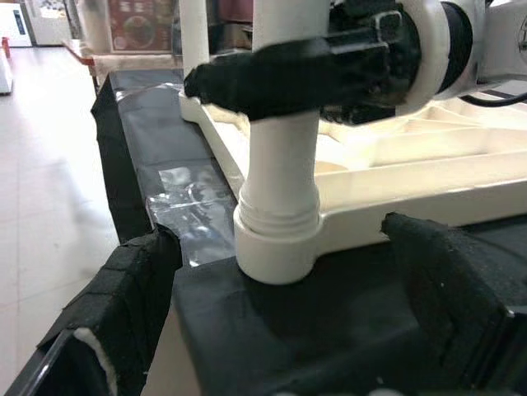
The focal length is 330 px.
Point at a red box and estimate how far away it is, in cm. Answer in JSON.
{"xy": [140, 22], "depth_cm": 100.8}
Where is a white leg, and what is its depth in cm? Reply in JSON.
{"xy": [277, 222], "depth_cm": 18.9}
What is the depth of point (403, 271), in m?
0.095
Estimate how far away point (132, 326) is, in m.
0.071
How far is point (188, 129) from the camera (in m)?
0.441
